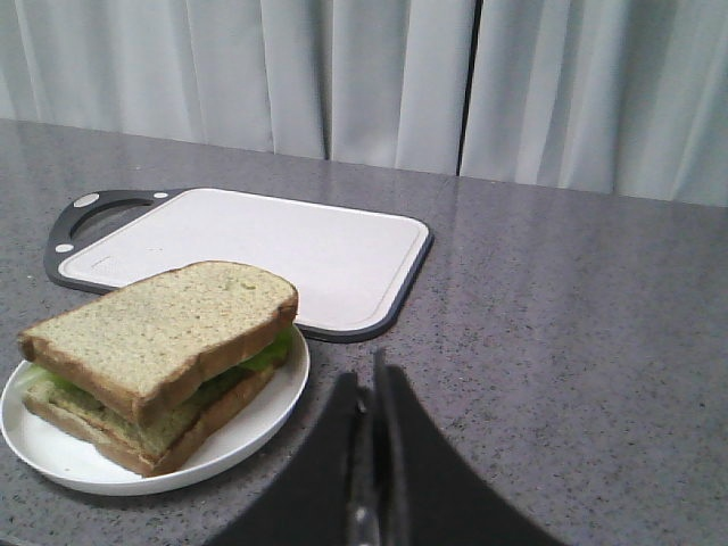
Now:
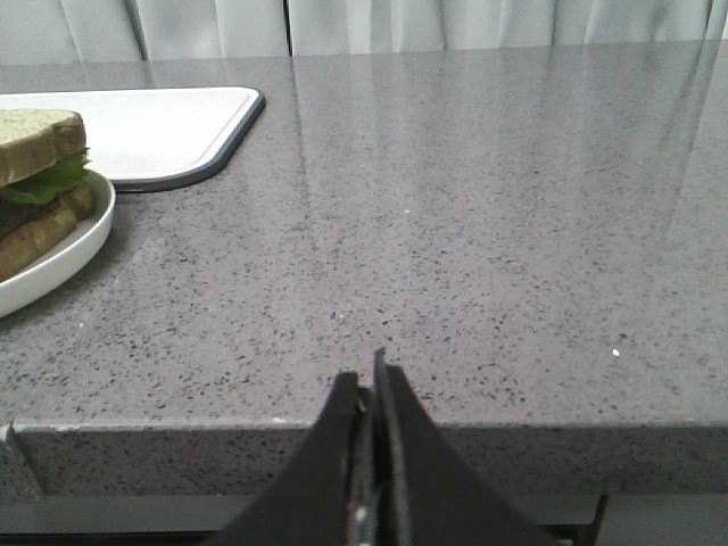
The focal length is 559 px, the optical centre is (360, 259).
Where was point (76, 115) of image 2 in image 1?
[294, 291]
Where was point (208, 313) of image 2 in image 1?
hidden
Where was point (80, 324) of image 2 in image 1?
hidden
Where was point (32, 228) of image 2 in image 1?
[244, 385]
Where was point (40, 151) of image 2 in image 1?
[267, 332]
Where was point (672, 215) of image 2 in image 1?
out of view
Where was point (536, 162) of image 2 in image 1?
[701, 388]
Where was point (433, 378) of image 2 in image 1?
out of view
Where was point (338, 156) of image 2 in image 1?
[498, 331]
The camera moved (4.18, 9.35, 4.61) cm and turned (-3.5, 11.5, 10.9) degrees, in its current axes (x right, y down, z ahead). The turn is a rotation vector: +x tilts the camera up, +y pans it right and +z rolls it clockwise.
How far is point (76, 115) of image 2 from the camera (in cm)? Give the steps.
Match in image 1: (294, 291)
Lens distortion: small
With the camera's turn undone = (294, 291) rotated by (3.5, -11.5, -10.9) degrees = (181, 281)
Parallax in y = 281 − 115 = 166 px
Pixels from centre = 281 − 259 = 22 px
Depth = (focal length × move down − pixels from centre × move ahead) / parallax = (559 × 9.35 − 22 × 4.61) / 166 = (5226.65 − 101.42) / 166 = 5125.23 / 166 = 30.9 cm
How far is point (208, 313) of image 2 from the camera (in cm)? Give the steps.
Match in image 1: hidden, so can't triangulate
Estimated depth ≈ 25.5 cm
